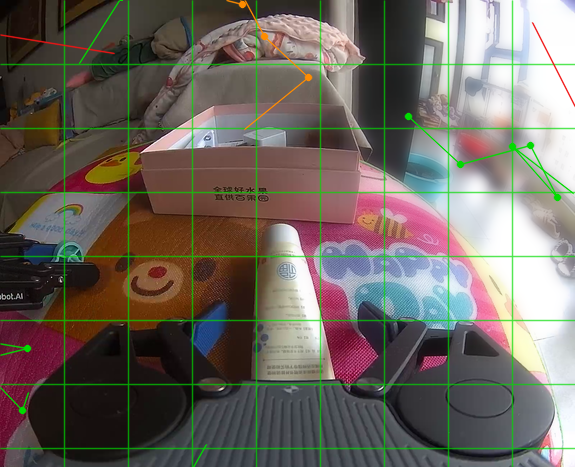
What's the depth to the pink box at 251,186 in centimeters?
21.8
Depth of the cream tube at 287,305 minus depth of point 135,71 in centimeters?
-76.4
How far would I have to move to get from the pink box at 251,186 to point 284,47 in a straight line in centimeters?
38.9
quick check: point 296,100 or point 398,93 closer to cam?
point 296,100
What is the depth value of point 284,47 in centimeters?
41.9
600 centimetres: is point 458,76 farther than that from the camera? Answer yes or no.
No
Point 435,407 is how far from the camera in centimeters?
4.4
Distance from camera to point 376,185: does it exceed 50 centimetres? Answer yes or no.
No
